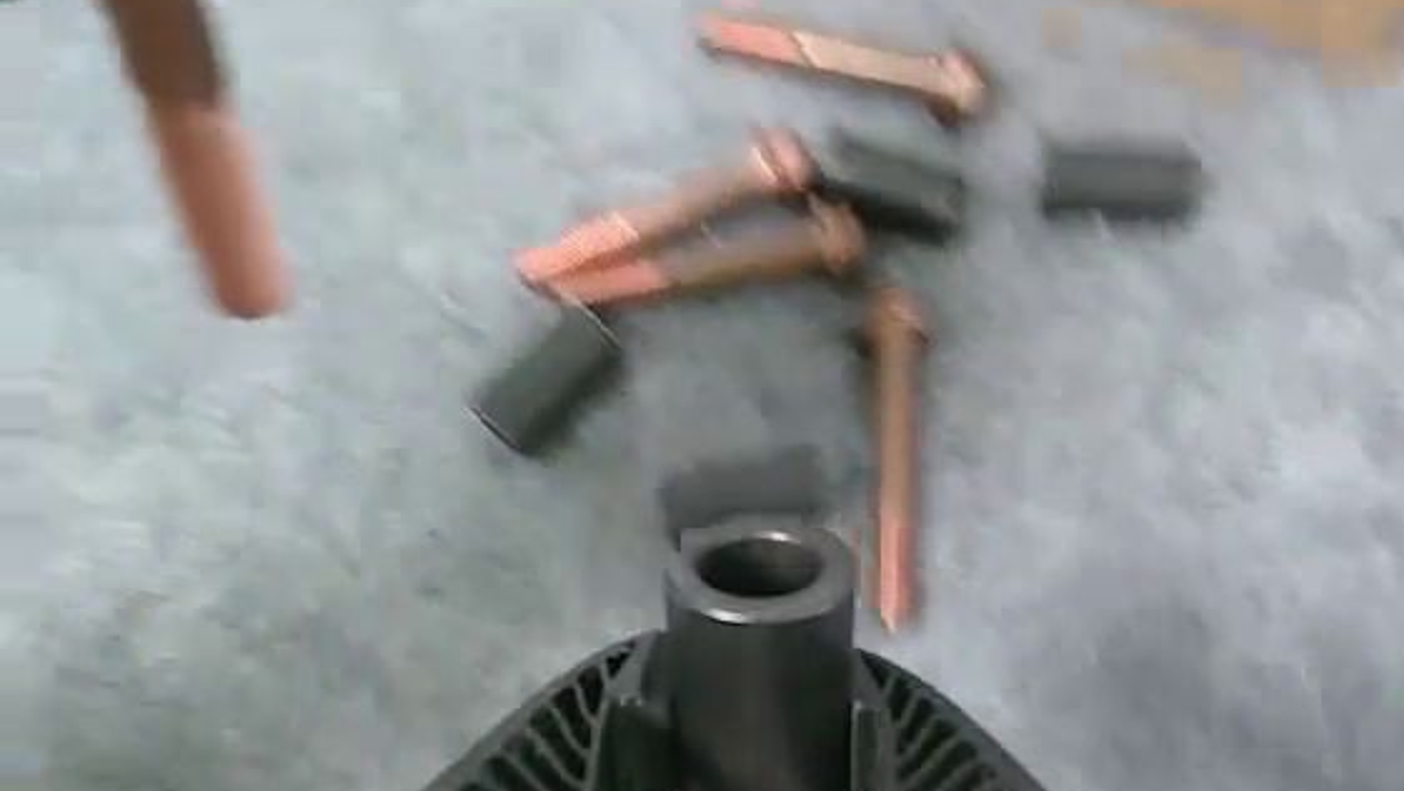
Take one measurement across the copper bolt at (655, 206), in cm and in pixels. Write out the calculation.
True size ≈ 7.6 cm
Edges: (518, 256), (808, 152)
Size in the image = sqrt((808 - 518)^2 + (256 - 152)^2) = 308 px
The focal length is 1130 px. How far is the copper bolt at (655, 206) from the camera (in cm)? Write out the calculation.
Distance from the camera = focal length * true size / size in the image = 1130 * 7.6 / 308 = 27.9 cm
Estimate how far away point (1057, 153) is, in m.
0.266
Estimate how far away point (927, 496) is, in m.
0.256
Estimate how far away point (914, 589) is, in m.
0.250
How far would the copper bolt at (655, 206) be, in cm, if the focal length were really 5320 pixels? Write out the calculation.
Distance from the camera = focal length * true size / size in the image = 5320 * 7.6 / 308 = 131.3 cm
